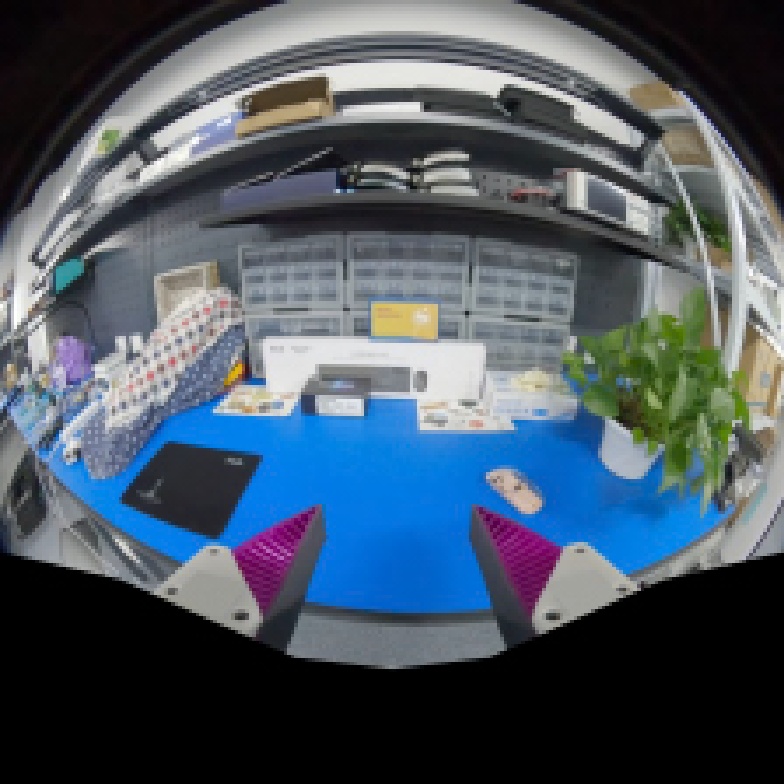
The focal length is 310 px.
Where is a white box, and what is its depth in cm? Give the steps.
Position in the image: (446, 369)
Opposite edges: (263, 361), (483, 374)
Size in the image = √((483 - 263)² + (374 - 361)²) = 220 px
Actual size ≈ 54.1 cm
Depth = focal length × actual size / size in the image = 310 × 54.1 / 220 = 76.2 cm
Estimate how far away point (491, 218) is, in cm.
68.6
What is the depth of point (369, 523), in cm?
40.6
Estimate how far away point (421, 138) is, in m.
0.616
